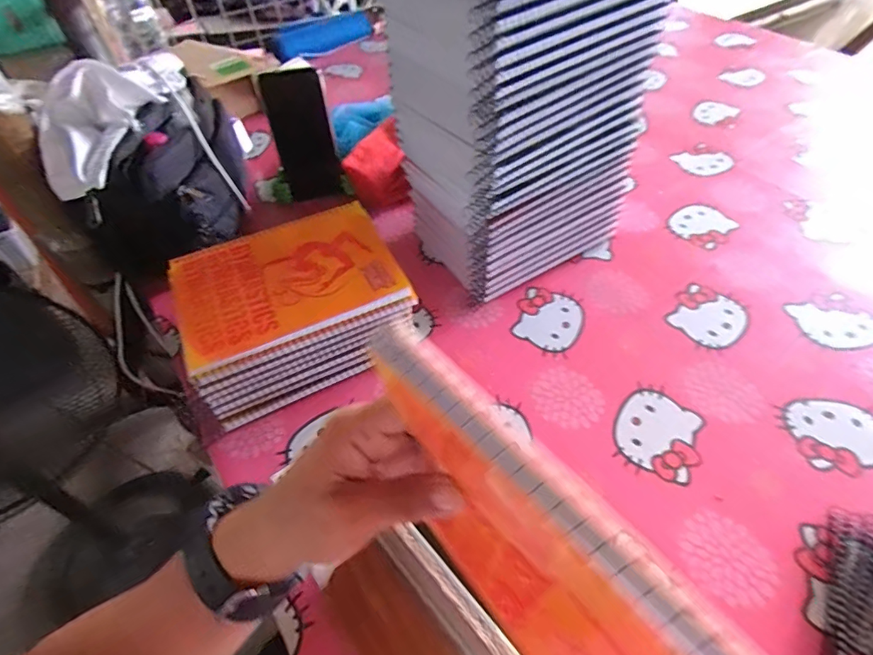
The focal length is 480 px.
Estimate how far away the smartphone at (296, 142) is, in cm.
61.7
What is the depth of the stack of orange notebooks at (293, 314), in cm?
48.1
